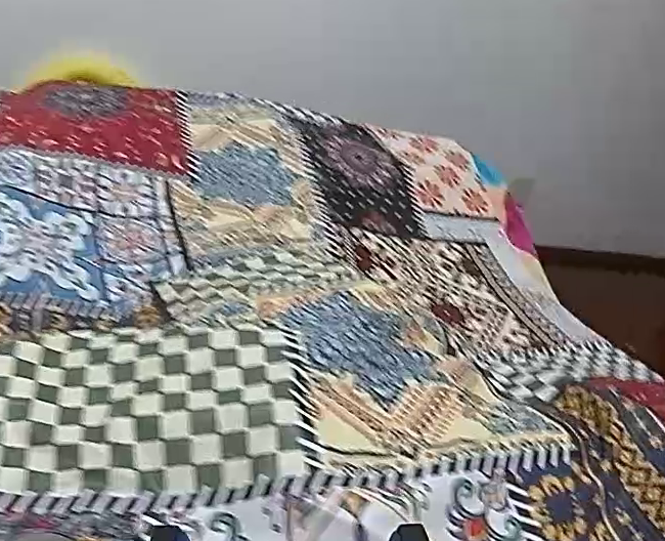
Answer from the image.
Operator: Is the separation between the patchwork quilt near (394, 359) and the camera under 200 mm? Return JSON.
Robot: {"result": false}
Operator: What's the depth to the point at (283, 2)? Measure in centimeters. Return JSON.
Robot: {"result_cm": 138.6}
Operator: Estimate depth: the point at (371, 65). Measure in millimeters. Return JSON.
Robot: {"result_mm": 1537}
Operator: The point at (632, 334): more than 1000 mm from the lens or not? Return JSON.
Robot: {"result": true}
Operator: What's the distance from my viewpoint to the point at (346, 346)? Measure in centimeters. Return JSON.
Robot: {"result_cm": 38.2}
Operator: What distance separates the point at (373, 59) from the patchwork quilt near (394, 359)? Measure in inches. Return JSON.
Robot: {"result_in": 50.0}
